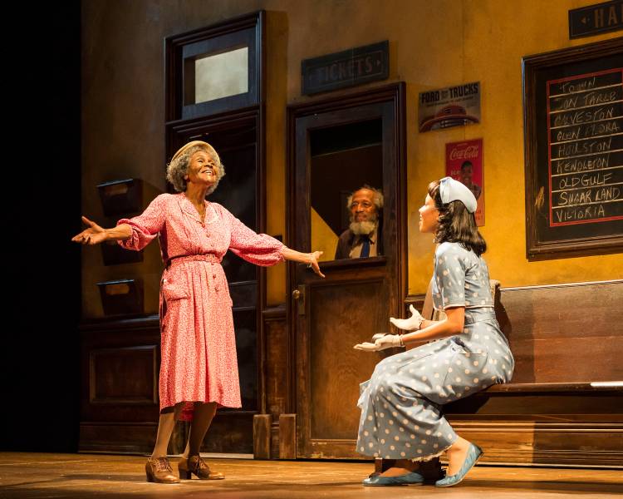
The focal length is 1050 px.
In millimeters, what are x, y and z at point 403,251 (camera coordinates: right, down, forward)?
(534, 12, 6121)

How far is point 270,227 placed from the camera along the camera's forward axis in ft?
22.4

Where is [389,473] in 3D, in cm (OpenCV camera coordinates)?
(31, 89, 420)

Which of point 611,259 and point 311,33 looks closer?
point 611,259

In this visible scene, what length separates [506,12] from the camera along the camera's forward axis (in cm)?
587

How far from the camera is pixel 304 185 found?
260 inches

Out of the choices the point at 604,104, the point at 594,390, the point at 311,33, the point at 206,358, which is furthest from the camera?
the point at 311,33

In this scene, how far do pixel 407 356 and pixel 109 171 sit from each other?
410 cm

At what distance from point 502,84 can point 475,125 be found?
270 millimetres

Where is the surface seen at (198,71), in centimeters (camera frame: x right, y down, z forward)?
(-80, -125, 744)

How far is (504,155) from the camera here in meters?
5.80

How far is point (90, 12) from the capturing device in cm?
803

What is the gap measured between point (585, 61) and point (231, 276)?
113 inches

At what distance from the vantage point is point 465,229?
170 inches

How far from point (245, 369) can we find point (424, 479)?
300 cm

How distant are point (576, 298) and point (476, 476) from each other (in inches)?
45.4

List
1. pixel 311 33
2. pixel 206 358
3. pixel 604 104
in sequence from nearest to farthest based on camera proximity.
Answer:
1. pixel 206 358
2. pixel 604 104
3. pixel 311 33

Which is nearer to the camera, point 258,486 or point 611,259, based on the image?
point 258,486

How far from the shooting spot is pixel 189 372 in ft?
15.0

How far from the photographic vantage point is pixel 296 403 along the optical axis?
21.3 ft

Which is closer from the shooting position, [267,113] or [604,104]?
[604,104]

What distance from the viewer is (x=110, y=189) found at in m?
7.59

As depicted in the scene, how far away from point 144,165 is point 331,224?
1685 mm
